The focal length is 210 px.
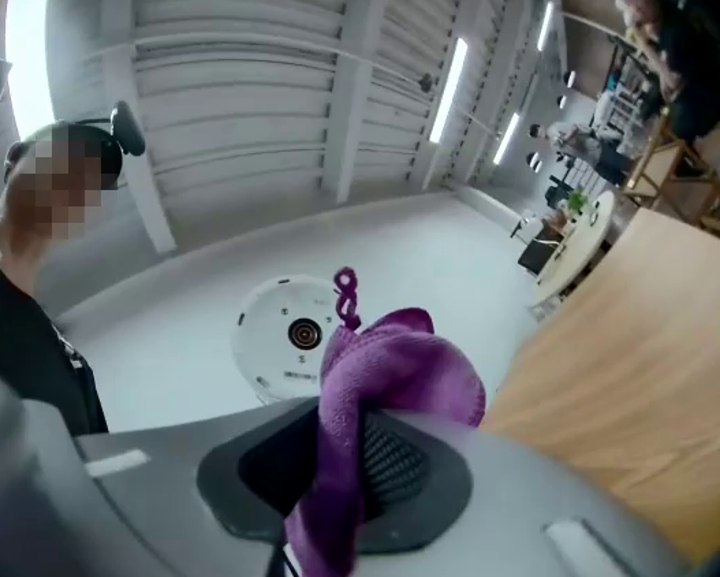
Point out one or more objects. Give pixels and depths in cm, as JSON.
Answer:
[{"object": "cloth", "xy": [342, 421], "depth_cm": 8.1}]

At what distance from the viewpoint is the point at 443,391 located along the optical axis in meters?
0.097

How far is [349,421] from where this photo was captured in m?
0.082

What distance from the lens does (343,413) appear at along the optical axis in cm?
8.3

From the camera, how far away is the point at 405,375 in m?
0.094
